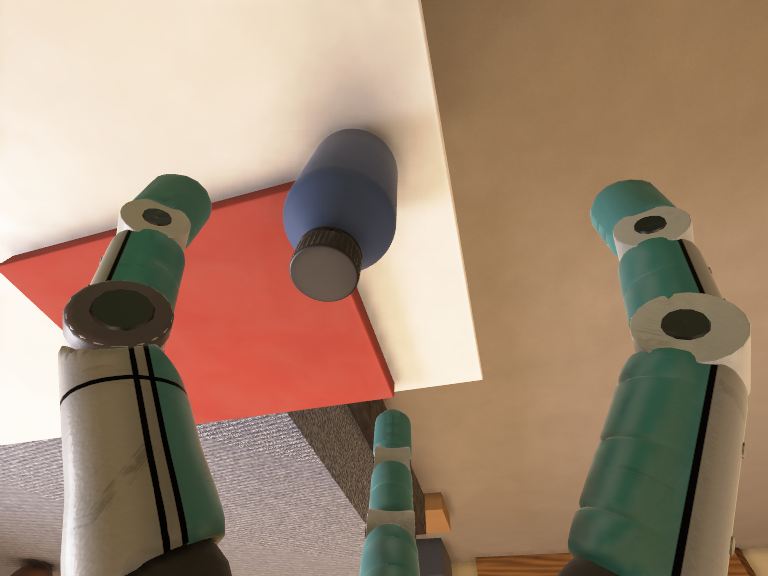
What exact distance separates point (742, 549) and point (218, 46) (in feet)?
12.04

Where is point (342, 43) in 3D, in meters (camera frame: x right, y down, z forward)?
(-0.023, -0.133, 0.197)

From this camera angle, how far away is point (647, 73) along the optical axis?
0.81 metres

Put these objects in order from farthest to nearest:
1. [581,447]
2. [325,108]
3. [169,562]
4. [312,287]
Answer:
[581,447] > [325,108] > [312,287] > [169,562]

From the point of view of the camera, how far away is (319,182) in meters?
0.16

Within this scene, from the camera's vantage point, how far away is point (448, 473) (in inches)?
74.83

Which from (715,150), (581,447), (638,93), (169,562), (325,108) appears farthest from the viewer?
(581,447)

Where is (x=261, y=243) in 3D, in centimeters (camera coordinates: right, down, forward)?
(-8.6, -3.1, 25.4)

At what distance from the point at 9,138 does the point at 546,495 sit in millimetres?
2442

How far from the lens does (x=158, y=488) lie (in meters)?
0.04

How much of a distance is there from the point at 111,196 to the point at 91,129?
4.5 cm

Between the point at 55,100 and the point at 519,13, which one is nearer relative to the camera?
the point at 55,100

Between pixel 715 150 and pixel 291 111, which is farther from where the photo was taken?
pixel 715 150

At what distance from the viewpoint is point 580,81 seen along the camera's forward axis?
2.696 feet

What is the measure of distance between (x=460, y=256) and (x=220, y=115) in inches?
7.30

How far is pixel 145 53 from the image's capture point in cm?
20.4

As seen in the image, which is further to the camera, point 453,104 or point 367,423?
point 367,423

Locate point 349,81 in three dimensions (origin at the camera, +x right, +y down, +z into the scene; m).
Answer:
(-0.020, -0.118, 0.208)

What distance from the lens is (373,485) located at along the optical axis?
0.417 feet

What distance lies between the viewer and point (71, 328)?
0.06 meters

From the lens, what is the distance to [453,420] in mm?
1618

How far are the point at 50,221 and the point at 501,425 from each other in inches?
66.87

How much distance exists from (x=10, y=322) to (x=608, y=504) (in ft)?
1.56
